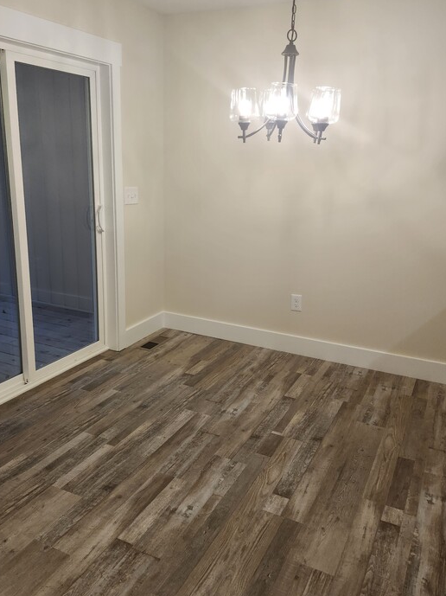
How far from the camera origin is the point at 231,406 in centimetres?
316

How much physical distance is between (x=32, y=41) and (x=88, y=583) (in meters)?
2.70

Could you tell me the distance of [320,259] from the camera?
12.4 ft

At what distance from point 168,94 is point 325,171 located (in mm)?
1402

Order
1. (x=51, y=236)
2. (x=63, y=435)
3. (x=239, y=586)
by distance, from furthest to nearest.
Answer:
(x=51, y=236) → (x=63, y=435) → (x=239, y=586)

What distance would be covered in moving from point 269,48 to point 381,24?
75 cm

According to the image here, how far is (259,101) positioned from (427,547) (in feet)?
7.06

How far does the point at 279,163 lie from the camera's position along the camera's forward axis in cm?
372

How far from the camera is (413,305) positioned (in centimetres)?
355

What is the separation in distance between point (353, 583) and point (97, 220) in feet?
8.93

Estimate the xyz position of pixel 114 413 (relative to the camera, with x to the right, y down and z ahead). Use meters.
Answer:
(-0.65, 0.68, 3.04)

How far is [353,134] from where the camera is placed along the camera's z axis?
346cm

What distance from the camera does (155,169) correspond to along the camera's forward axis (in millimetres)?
4042

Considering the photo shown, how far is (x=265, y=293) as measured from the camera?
4037mm

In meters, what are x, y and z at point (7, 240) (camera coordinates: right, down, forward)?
(-1.28, -0.34, 2.98)

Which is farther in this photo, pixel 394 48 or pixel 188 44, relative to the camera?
pixel 188 44

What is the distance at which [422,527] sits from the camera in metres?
2.20

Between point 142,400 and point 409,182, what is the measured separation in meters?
2.23

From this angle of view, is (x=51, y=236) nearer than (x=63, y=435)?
No

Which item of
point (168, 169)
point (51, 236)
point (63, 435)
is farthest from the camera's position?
point (168, 169)

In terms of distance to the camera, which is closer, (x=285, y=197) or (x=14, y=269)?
(x=14, y=269)

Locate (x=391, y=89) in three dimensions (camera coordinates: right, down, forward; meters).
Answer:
(1.08, -1.34, 3.30)

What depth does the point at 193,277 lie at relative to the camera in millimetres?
4299
